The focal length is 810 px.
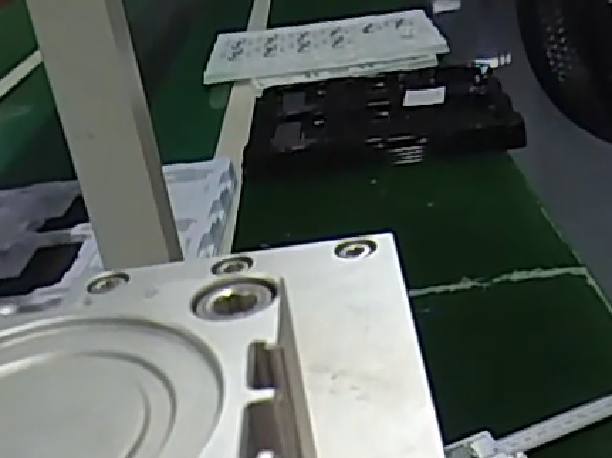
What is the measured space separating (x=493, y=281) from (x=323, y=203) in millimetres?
239

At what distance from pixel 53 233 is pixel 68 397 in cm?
71.7

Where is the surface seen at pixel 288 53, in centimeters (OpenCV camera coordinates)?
(-2.7, -29.3, 134.9)

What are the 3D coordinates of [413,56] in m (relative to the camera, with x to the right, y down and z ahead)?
(0.168, -0.269, 1.240)

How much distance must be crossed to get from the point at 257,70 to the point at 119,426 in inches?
48.24

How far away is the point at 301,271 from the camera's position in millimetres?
190

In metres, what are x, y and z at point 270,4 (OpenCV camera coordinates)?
(-0.098, -0.632, 2.287)

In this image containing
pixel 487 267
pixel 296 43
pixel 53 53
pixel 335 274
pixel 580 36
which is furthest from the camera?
pixel 296 43

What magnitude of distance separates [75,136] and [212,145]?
707 mm

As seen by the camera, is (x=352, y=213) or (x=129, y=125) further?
(x=352, y=213)

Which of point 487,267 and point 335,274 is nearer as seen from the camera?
point 335,274

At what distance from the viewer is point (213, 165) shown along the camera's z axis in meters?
0.86

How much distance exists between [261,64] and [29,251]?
63.5 cm

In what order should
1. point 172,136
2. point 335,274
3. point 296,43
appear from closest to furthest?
point 335,274 → point 172,136 → point 296,43

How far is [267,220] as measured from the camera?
2.636ft

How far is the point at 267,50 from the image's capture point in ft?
4.42

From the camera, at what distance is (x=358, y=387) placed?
0.14m

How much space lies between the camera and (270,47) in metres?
1.36

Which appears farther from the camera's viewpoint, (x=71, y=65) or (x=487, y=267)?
(x=487, y=267)

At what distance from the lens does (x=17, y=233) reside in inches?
30.78

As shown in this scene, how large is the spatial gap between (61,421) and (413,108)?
91.9 cm

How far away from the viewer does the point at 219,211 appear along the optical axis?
77.3cm

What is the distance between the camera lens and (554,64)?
652mm
